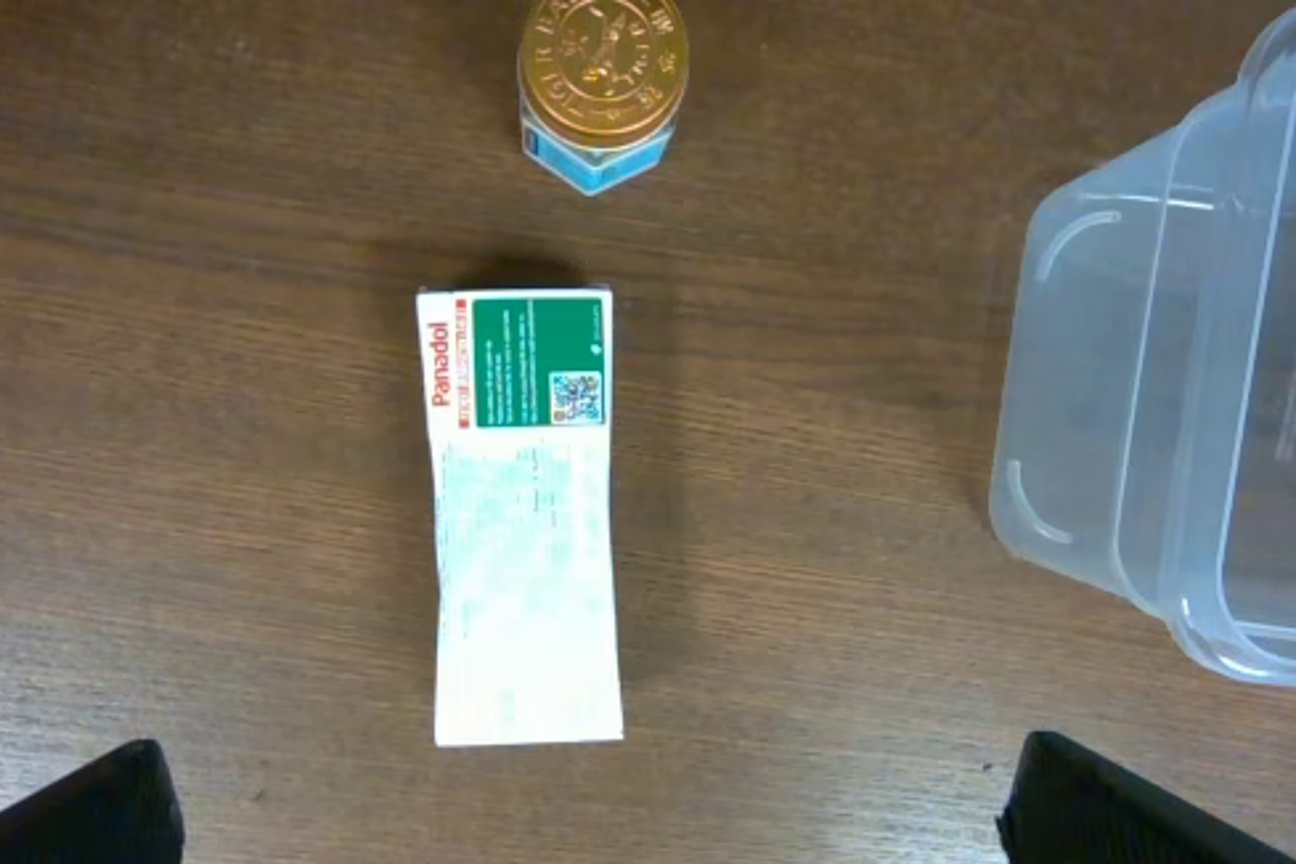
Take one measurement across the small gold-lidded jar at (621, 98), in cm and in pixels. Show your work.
Real size: about 3.8 cm
Endpoints: (520, 98), (682, 98)
Size in pixels = 682 - 520 = 162 px
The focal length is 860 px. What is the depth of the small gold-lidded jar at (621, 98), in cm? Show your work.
Depth = focal length * real size / size in pixels = 860 * 3.8 / 162 = 20.2 cm
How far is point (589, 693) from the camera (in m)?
0.226
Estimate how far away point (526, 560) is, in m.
0.225
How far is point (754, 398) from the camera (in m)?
0.257
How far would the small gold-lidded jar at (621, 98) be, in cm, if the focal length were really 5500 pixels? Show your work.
Depth = focal length * real size / size in pixels = 5500 * 3.8 / 162 = 129.0 cm
